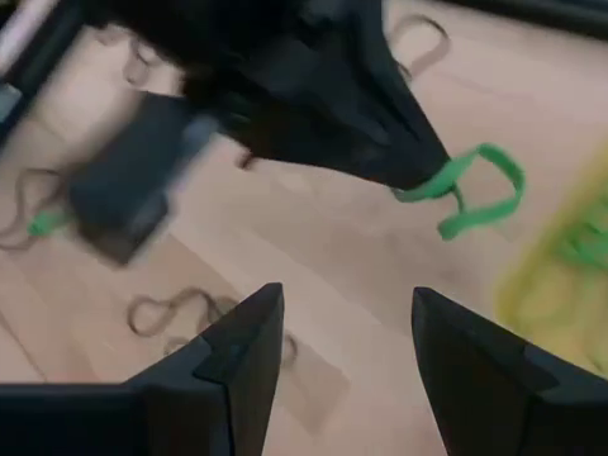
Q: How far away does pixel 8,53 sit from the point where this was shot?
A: 60.1 centimetres
